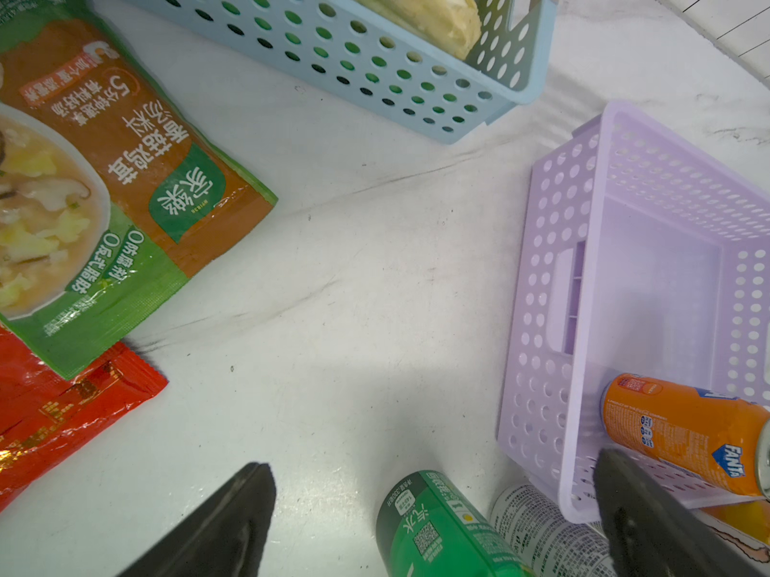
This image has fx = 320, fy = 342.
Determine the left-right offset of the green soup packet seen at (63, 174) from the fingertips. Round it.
From here, 16cm left.
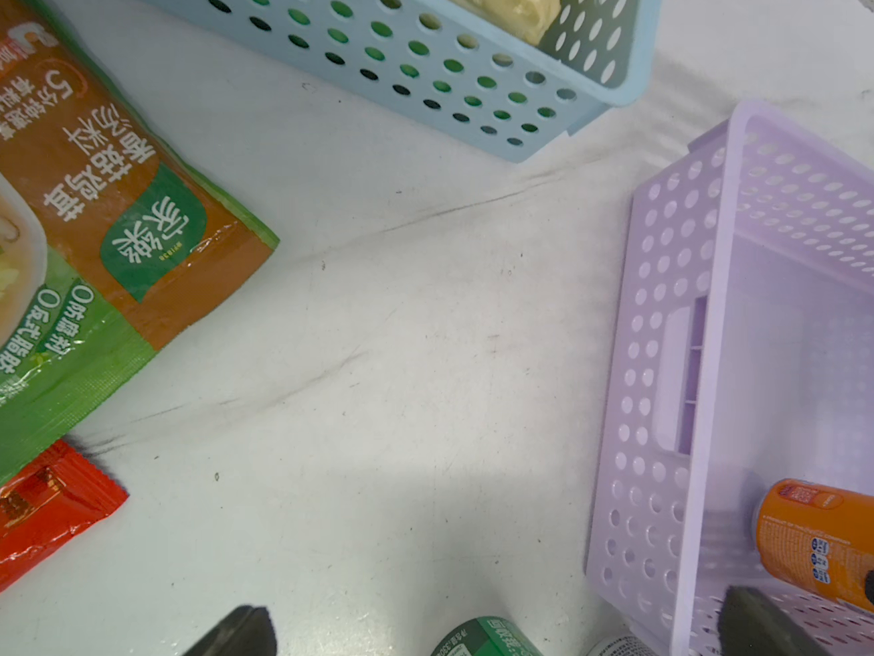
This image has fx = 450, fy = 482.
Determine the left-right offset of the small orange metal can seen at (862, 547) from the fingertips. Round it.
From here, 21cm right.
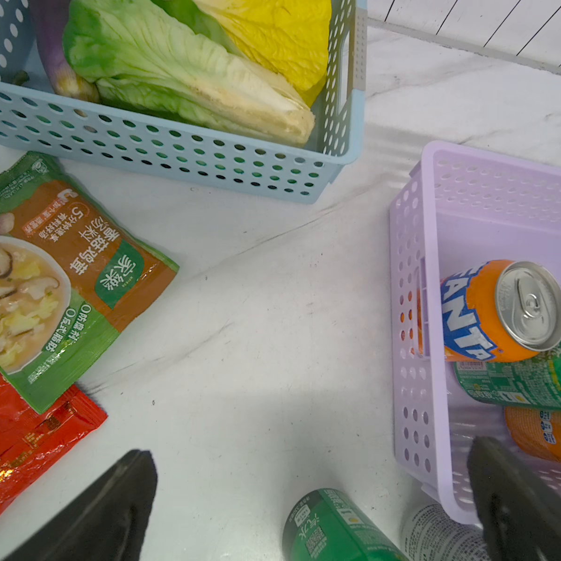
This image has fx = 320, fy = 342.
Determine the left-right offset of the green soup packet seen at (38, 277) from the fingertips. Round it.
From here, 18cm left.
